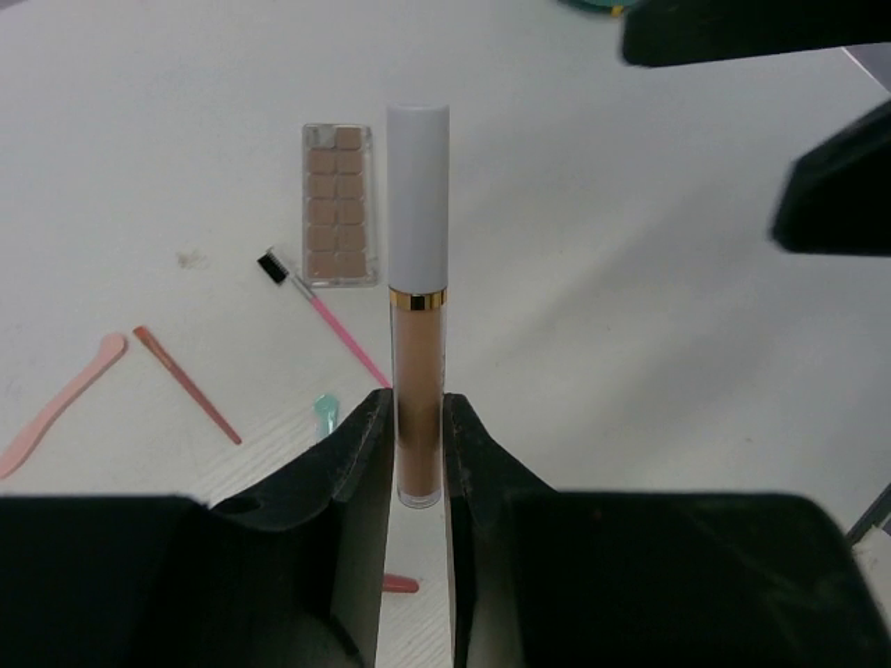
Width-wise, the lip gloss tube comes in at 1.2 cm.
In this photo, of the pink brush at (113, 347) and the lip gloss tube, the one closer to the camera is the lip gloss tube.
